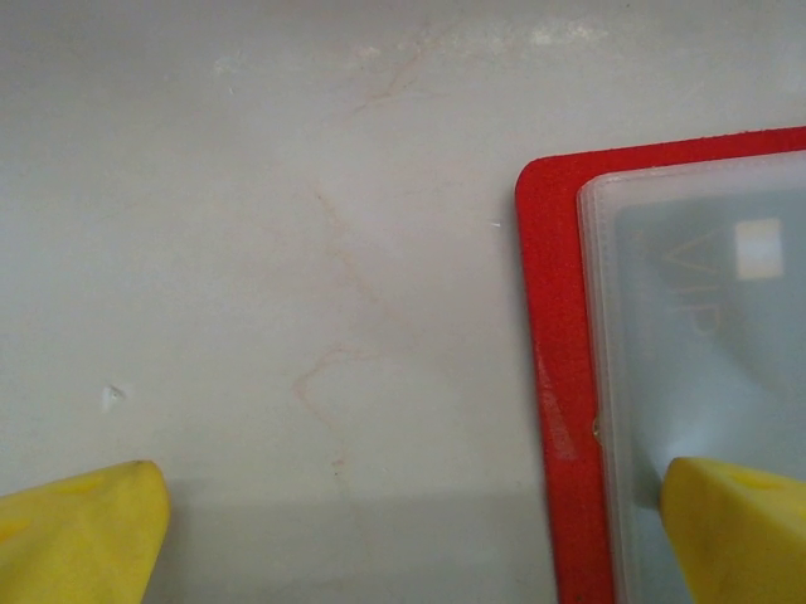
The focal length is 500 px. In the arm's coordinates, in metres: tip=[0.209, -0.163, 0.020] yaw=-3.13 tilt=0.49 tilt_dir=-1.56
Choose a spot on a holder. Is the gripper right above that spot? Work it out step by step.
Holder: pixel (553, 376)
Where the gripper would land: (411, 471)
Offset right in the image ≈ 0.028 m
Offset up in the image ≈ 0.020 m
Image right, in the arm's axes = (cos(yaw), sin(yaw)) = (cos(-3.13), sin(-3.13)) = (-1.000, -0.012)
Image up, in the arm's axes = (-sin(yaw), cos(yaw)) = (0.012, -1.000)
Move = offset right * image right + offset up * image up = 0.028 * (-1.000, -0.012) + 0.020 * (0.012, -1.000) = (-0.028, -0.020) m
Target = tip + move = (0.209, -0.163) + (-0.028, -0.020) = (0.181, -0.183) m
Length of the move = sqrt((-0.028)^2 + (-0.020)^2) = 0.034 m
Lined up (within 0.02 m)? 0.034 >= 0.02, so no
